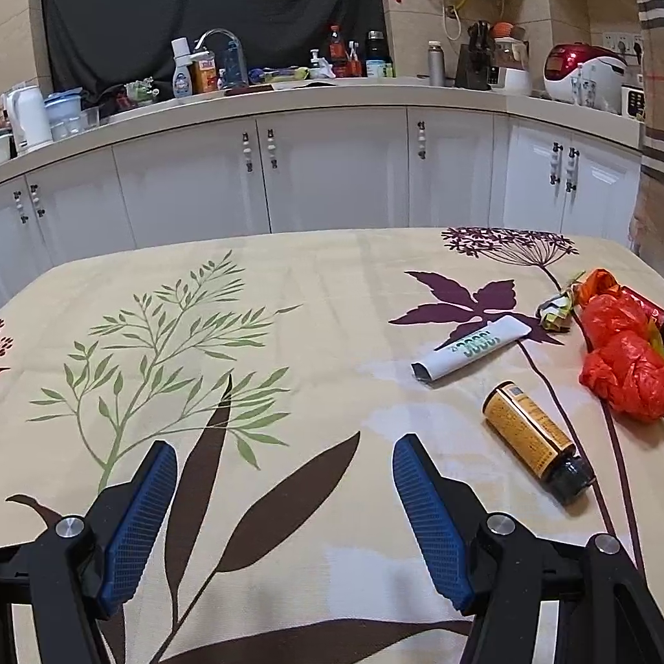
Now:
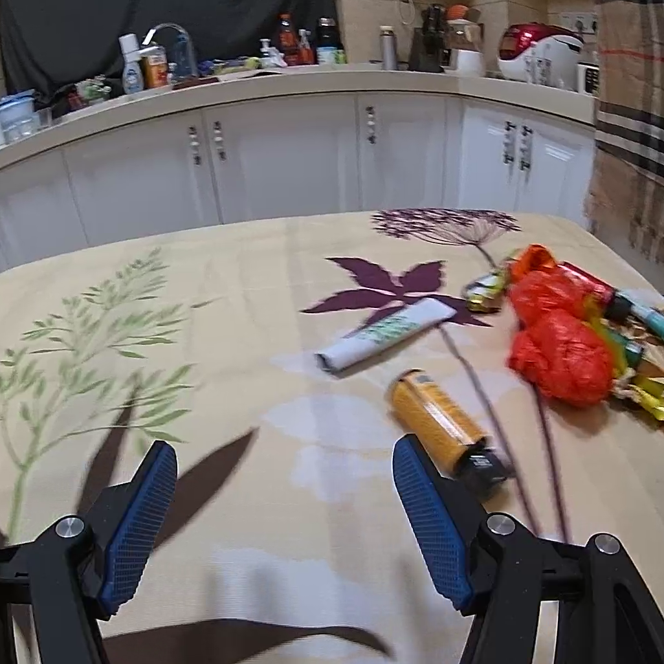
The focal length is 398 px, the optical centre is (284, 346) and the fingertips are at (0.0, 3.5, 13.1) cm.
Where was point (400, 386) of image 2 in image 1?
[496, 396]
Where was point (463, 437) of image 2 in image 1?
[553, 445]
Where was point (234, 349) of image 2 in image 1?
[326, 355]
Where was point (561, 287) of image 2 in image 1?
[630, 310]
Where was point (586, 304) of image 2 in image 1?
[649, 327]
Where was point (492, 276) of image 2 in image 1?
[562, 297]
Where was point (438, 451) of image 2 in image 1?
[531, 456]
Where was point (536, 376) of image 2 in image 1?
[608, 392]
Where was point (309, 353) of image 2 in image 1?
[403, 362]
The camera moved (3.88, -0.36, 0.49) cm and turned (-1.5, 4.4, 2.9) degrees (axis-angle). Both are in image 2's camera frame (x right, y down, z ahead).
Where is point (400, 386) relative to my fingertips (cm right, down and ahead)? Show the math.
Same point in image 1: (496, 396)
Lens distortion: too large to triangulate
Estimated depth ≈ 18.4 cm
Right of the camera ≈ 5.6 cm
Down from the camera ≈ 1.9 cm
From the fingertips = (right, down, depth) − fingertips = (5.6, 1.9, 18.4) − (0.0, 3.5, 13.1) = (5.6, -1.6, 5.3) cm
Between the fingers? no
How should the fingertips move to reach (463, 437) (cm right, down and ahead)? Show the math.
Same point in image 1: (553, 445)
Lens distortion: too large to triangulate
Estimated depth ≈ 15.4 cm
Right of the camera ≈ 7.6 cm
Down from the camera ≈ 3.9 cm
From the fingertips = (right, down, depth) − fingertips = (7.6, 3.9, 15.4) − (0.0, 3.5, 13.1) = (7.6, 0.4, 2.3) cm
Between the fingers? no
